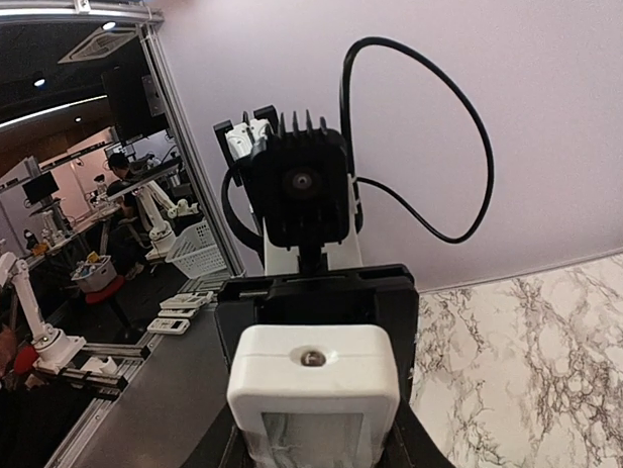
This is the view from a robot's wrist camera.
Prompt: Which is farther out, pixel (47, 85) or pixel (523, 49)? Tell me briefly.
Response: pixel (47, 85)

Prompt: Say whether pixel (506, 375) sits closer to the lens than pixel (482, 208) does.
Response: Yes.

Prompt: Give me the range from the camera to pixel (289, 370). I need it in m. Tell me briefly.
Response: The camera is 0.066 meters from pixel (289, 370).

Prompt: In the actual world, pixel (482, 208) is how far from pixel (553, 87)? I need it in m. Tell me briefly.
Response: It's about 0.291 meters.

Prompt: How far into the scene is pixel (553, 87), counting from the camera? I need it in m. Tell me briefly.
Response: Pixel (553, 87) sits about 0.520 meters away.

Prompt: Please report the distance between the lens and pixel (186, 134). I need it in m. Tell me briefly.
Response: I'd estimate 0.723 meters.

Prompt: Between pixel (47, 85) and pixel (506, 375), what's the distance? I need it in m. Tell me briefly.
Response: The distance is about 5.291 meters.

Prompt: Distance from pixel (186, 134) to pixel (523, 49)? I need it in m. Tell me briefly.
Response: The distance is about 0.722 meters.

